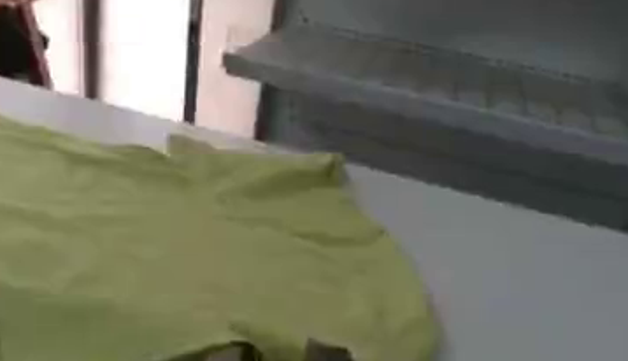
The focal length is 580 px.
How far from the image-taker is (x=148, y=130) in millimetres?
515

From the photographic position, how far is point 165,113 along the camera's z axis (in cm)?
182.8

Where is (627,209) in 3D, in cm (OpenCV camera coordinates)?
(67.5, 6.6, 131.2)

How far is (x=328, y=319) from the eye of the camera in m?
0.307

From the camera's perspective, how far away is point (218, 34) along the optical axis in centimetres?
154.6

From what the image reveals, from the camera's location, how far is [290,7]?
1.377 meters

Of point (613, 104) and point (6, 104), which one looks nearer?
point (6, 104)

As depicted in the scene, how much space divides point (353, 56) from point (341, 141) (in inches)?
11.47

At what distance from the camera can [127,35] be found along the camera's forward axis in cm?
177.9

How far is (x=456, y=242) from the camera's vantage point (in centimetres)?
41.7

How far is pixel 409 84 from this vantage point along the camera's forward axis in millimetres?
1061

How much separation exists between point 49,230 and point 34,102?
0.241 meters

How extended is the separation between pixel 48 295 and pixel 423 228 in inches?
10.19

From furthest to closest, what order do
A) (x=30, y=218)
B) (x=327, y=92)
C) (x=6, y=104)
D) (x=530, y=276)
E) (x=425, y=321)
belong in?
(x=327, y=92)
(x=6, y=104)
(x=530, y=276)
(x=30, y=218)
(x=425, y=321)

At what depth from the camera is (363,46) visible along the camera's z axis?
1276 millimetres

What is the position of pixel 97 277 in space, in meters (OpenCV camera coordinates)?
(-0.119, 0.053, 0.306)

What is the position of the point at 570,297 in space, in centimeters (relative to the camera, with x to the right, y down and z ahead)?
(16.2, 7.4, 37.5)

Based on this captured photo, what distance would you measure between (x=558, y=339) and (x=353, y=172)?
0.221 meters

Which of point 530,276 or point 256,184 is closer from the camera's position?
point 530,276

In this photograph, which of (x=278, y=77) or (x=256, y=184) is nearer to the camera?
(x=256, y=184)

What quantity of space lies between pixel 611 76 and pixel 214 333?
1.226m

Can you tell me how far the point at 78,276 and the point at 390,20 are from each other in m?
1.144

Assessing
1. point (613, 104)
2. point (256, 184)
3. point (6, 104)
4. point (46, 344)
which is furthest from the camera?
point (613, 104)
